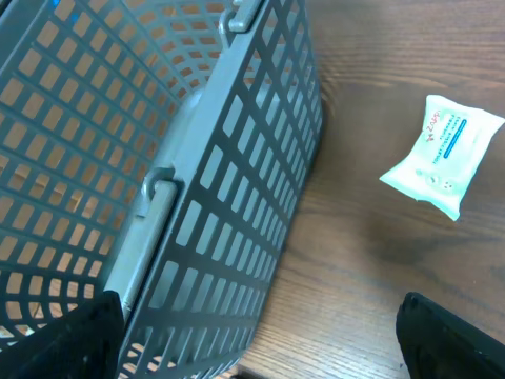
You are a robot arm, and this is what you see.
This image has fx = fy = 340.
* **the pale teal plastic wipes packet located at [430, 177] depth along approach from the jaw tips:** 26.3 cm
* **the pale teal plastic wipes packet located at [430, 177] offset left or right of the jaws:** Right by 18.6 cm
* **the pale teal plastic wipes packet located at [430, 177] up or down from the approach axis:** Down
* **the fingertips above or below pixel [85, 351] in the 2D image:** Above
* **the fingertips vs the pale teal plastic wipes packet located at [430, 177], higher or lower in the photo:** Lower
